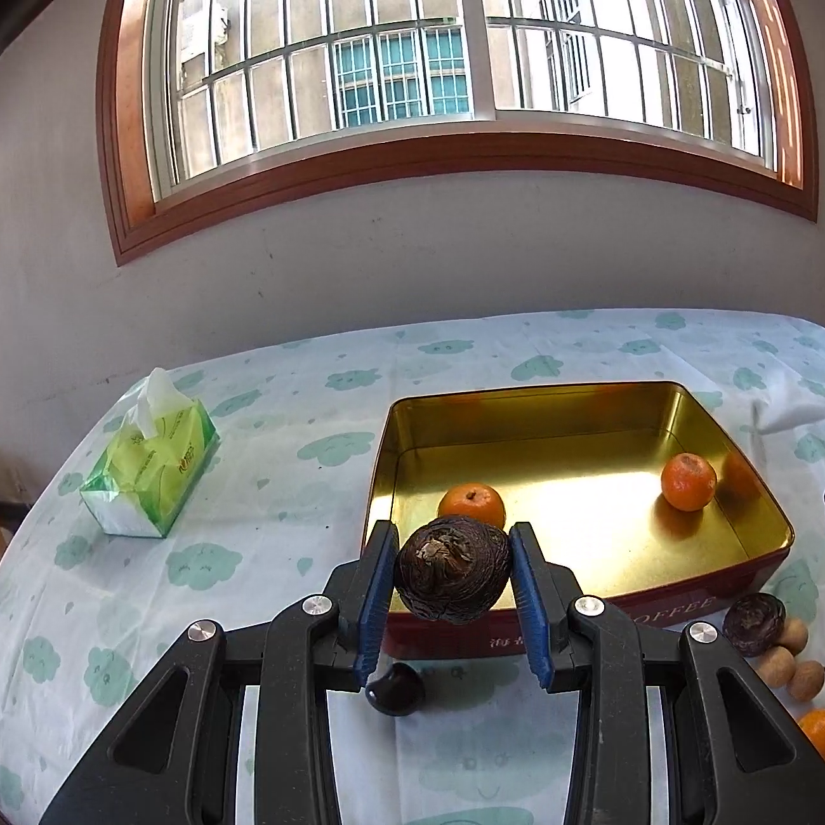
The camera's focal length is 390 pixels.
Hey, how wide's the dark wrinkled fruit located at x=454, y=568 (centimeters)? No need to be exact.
3 centimeters
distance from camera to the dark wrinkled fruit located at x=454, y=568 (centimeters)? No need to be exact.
10 centimeters
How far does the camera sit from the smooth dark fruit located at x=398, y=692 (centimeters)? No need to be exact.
15 centimeters
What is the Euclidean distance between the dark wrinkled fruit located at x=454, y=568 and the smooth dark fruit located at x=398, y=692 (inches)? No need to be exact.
4 inches
